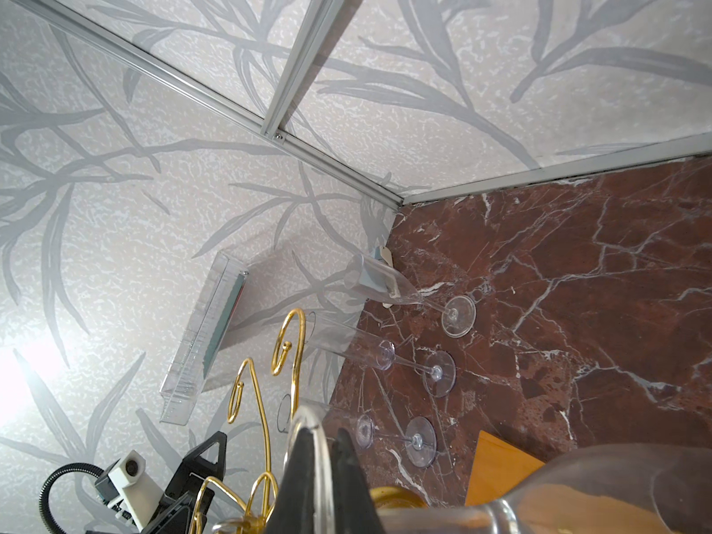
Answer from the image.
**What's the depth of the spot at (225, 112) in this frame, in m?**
Roughly 0.674 metres.

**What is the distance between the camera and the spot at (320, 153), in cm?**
About 76.4 centimetres from the camera.

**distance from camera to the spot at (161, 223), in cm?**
Looks like 64.9 centimetres.

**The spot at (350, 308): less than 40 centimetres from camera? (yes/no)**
no

